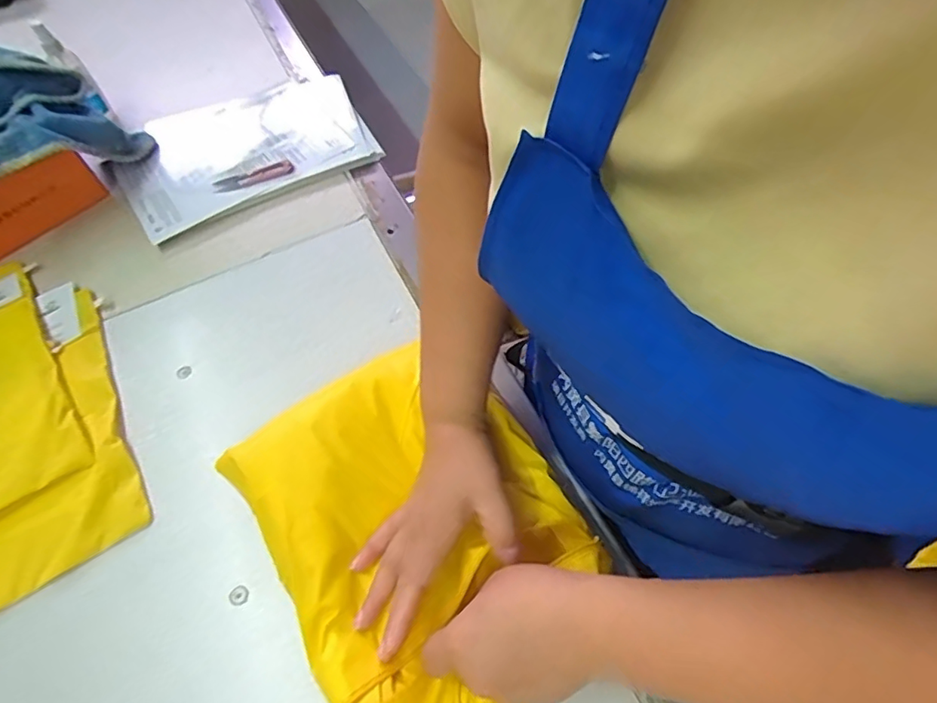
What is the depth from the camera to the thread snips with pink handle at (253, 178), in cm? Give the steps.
Edge pixels: (215, 189), (294, 165)
True span across the view ≈ 10.7 cm
Span in pixels = √((294 − 215)² + (189 − 165)²) = 83 px
Focal length ≈ 550 px
Distance = focal length × true span ÷ span in pixels = 550 × 10.7 ÷ 83 = 70.9 cm
